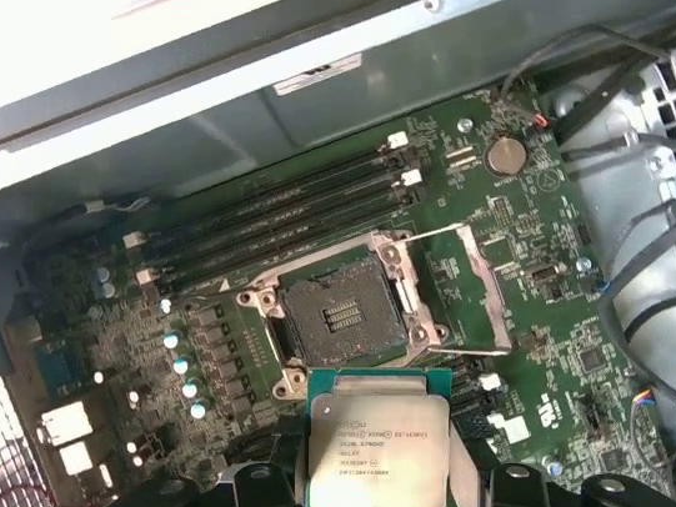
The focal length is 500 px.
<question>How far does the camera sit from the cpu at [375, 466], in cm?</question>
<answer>About 14.7 centimetres.</answer>
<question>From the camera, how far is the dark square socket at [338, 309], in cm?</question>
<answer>27.4 centimetres, roughly.</answer>
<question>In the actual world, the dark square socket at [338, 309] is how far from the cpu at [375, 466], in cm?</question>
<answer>The distance is about 13.2 centimetres.</answer>
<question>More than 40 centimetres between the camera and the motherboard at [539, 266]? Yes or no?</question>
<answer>No.</answer>
